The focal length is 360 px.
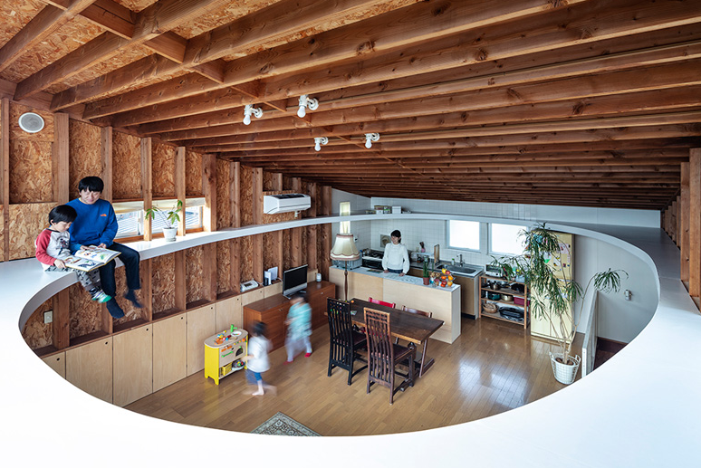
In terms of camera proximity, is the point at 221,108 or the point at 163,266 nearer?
the point at 221,108

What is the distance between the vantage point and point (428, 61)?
80.3 inches

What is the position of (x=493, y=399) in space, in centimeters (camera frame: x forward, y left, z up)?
(437, -172, -200)

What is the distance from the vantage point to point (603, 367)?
58.1 inches

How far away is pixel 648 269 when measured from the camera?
5.15m

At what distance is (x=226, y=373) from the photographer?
5012mm

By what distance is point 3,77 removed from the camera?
3072mm

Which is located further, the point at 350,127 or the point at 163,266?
the point at 163,266

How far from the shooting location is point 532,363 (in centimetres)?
528

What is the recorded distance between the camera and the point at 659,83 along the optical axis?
1985 millimetres

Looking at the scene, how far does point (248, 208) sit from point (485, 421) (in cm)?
538

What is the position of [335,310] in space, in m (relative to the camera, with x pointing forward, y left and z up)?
(4.85, 0.21, -1.04)

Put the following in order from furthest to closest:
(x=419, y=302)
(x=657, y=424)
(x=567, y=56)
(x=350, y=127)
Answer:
(x=419, y=302)
(x=350, y=127)
(x=567, y=56)
(x=657, y=424)

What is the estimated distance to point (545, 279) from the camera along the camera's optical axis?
16.6ft

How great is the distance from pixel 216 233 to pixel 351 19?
3.82 meters

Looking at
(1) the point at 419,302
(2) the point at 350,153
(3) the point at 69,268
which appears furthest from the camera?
(1) the point at 419,302

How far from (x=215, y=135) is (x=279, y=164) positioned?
1801 mm

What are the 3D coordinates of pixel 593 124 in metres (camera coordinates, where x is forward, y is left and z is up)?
(2.67, -1.77, 0.80)

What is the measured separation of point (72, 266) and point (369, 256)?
6181 mm

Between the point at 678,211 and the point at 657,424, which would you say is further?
the point at 678,211

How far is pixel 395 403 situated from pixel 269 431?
1506 mm

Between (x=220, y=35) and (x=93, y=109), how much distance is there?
2.54 metres

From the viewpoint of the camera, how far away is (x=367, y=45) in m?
1.83
